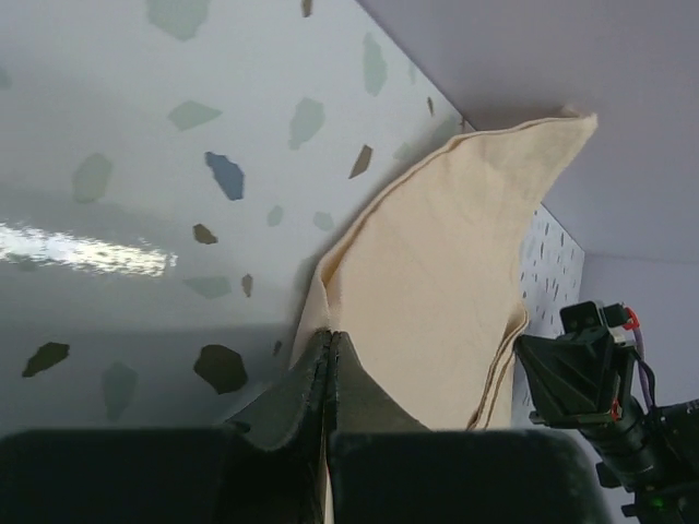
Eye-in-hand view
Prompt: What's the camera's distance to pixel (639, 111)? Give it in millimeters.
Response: 215 millimeters

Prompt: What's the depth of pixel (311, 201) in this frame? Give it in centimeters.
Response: 14.7 centimeters

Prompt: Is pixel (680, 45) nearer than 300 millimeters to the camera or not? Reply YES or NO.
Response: YES

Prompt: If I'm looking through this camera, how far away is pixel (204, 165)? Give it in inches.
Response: 4.4 inches

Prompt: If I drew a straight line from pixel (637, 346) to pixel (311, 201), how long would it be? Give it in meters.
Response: 0.427 meters

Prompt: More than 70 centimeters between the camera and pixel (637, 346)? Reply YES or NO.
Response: NO

